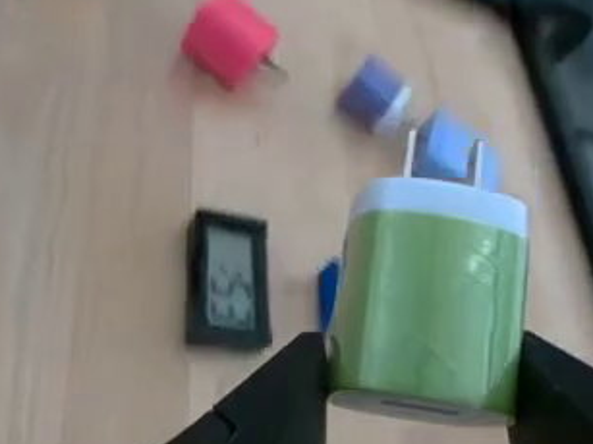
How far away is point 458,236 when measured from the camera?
85mm

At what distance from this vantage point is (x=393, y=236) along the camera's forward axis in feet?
0.285

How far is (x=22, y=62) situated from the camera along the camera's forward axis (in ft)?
0.956

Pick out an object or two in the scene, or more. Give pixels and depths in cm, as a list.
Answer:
- small green plastic plug block (429, 294): 8.4 cm

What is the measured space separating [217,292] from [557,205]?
0.306 m

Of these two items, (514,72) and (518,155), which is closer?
(518,155)

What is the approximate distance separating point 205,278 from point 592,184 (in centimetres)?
34.3

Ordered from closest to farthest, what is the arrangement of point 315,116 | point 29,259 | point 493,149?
1. point 29,259
2. point 315,116
3. point 493,149

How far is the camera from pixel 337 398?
0.091 m

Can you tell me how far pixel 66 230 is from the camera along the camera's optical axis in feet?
0.860

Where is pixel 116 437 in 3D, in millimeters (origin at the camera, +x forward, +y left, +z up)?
(231, 65, -79)

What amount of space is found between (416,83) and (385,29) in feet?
0.158

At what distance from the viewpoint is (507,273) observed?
0.284 ft

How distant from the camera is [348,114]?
387mm

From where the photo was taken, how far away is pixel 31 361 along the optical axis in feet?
0.758

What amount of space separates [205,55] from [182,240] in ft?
0.359

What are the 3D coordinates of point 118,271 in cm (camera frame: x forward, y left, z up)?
(26.4, 7.2, -2.1)

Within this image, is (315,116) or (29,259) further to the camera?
(315,116)
